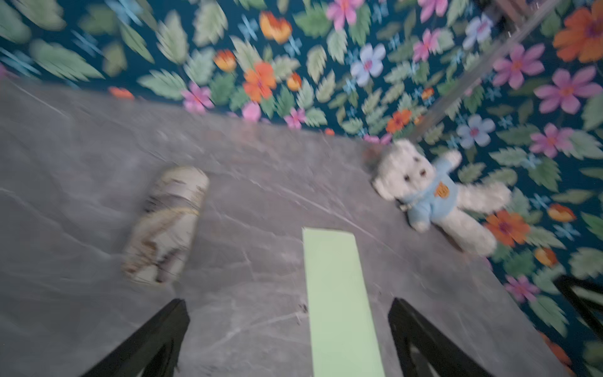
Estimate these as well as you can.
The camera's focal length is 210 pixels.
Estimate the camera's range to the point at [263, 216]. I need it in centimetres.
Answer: around 35.5 cm
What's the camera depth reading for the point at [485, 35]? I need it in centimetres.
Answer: around 55.0 cm
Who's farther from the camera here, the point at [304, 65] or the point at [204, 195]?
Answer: the point at [304, 65]
